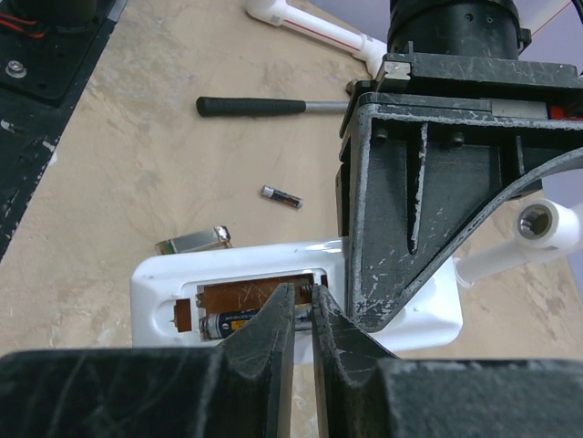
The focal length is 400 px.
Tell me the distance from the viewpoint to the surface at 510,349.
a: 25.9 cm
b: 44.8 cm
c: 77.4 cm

b

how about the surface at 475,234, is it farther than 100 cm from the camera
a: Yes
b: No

b

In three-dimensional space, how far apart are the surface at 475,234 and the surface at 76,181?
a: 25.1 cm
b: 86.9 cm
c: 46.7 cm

c

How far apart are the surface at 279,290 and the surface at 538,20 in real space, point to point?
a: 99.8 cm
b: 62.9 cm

b

